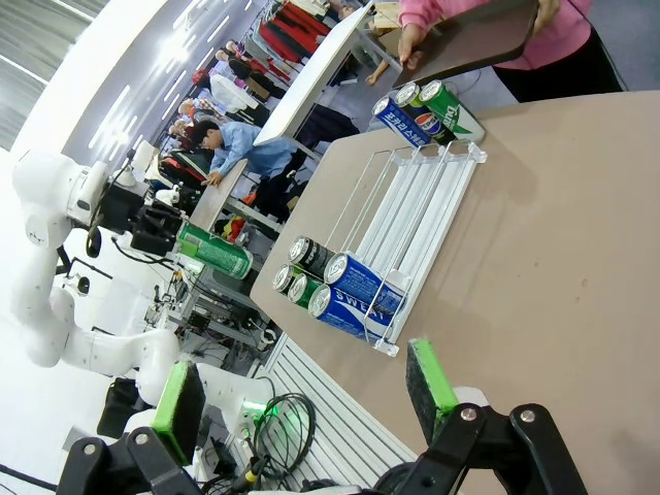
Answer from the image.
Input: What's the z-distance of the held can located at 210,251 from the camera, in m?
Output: 0.590 m
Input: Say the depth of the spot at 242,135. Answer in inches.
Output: 103.8 in
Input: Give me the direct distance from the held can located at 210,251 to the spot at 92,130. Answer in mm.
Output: 4506 mm
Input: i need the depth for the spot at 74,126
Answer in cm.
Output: 329.2 cm
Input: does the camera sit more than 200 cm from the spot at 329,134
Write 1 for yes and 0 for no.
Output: 1
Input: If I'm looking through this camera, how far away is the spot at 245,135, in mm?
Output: 2650 mm
